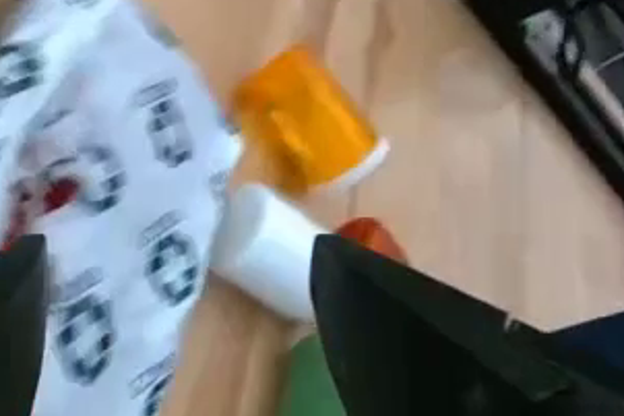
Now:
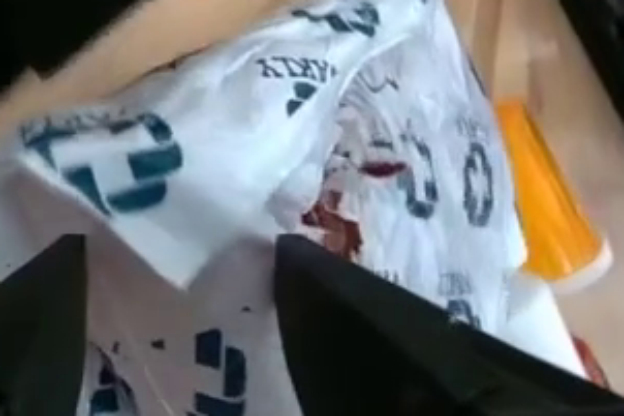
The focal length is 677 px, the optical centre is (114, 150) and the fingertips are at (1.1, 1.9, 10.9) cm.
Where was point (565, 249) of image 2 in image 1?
[350, 147]
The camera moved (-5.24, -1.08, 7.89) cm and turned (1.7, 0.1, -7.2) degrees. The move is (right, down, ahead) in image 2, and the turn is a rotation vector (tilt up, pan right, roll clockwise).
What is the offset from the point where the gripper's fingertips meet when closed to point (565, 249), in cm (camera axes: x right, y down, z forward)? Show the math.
Same point in image 1: (350, 147)
Lens distortion: small
Corrected for the turn = (350, 147) rotated by (-1.7, -0.1, 7.2) degrees = (346, 197)
Disparity in x = 346 − 565 = -219 px
Pixels from centre = 346 − 114 = 232 px
Depth = (focal length × move right − pixels from centre × move ahead) ÷ disparity = (677 × (-5.24) − 232 × 7.89) ÷ (-219) = (-3547.48 − 1830.48) ÷ (-219) = -5377.96 ÷ (-219) = 24.6 cm
Right of the camera ≈ 16.6 cm
Down from the camera ≈ 3.6 cm
Offset = (right, down, depth) − fingertips = (16.6, 3.6, 24.6) − (1.1, 1.9, 10.9) = (15.5, 1.7, 13.7) cm
Would closing now pinch that exact spot? no
